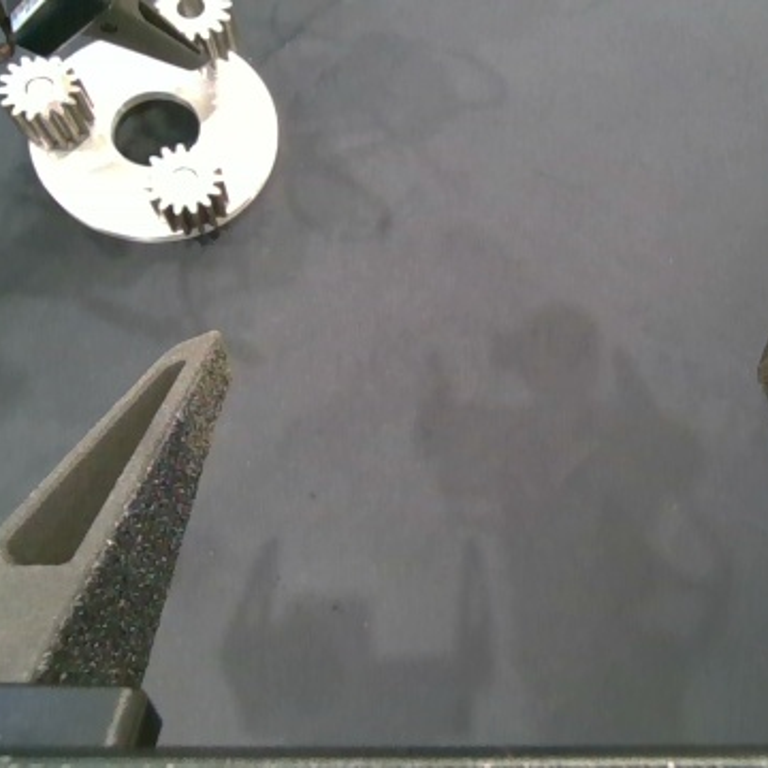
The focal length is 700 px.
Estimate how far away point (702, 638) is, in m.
0.370
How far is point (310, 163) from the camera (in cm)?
41.6
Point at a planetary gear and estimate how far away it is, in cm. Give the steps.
Pixel: (48, 105)
Opposite edges: (15, 124), (78, 81)
Size in the image = sqrt((78 - 15)^2 + (124 - 81)^2) = 76 px
True size: about 4.1 cm
Distance = focal length * true size / size in the image = 700 * 4.1 / 76 = 37.8 cm
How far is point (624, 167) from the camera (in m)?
0.442
